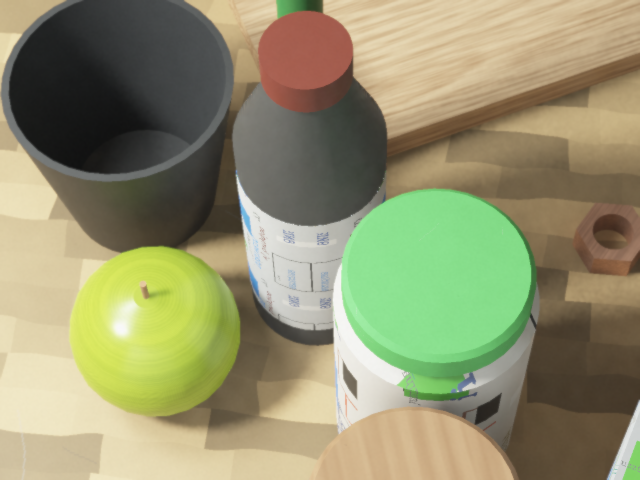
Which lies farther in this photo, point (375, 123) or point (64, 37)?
point (64, 37)

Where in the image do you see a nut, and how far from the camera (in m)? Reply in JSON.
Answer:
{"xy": [600, 254], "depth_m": 0.629}

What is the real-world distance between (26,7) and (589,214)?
10.60 inches

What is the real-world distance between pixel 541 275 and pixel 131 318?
17.4 centimetres

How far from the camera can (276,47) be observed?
49.5 cm

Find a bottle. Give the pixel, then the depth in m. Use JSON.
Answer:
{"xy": [305, 171], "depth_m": 0.518}

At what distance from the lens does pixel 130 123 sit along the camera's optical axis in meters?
0.668

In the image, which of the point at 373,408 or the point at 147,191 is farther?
the point at 147,191

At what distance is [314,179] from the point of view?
0.520 metres

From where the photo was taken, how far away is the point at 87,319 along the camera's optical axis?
0.578m

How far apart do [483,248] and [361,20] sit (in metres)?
0.212

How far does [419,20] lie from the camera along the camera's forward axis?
68.5 cm

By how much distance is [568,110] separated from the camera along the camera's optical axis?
0.678m

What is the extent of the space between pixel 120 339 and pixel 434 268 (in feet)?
0.436

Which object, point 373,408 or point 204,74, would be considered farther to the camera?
point 204,74

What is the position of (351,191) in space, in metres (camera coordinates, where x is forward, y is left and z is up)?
(0.528, -0.011, 0.016)

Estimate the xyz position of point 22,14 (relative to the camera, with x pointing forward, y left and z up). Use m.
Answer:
(0.708, 0.134, 0.101)

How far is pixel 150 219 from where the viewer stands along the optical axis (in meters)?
0.612

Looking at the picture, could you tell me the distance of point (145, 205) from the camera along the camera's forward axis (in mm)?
597
